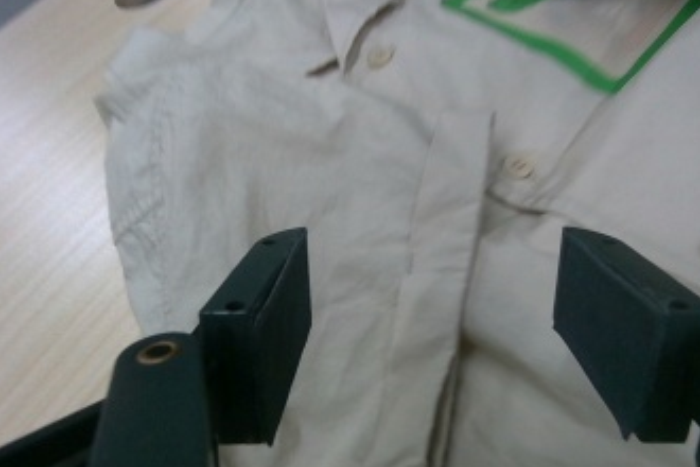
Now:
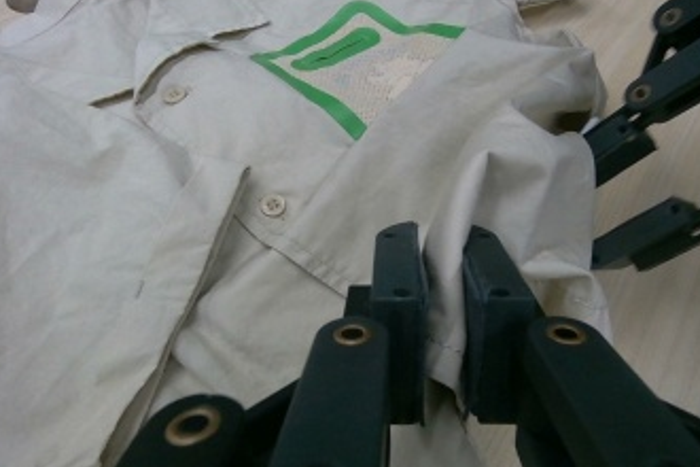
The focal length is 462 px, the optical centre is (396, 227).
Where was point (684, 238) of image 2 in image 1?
out of view
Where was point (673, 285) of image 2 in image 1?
out of view
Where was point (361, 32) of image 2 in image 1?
out of view
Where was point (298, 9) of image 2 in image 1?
out of view
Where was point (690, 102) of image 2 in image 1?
out of view
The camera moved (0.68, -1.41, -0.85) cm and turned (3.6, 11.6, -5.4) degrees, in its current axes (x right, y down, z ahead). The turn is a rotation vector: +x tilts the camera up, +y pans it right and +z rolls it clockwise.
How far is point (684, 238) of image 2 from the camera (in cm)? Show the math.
Match in image 1: out of view, so can't triangulate
Depth by eye ≈ 13.3 cm
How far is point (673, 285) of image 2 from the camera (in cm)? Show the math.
Match in image 1: out of view, so can't triangulate
Depth by eye ≈ 18.9 cm
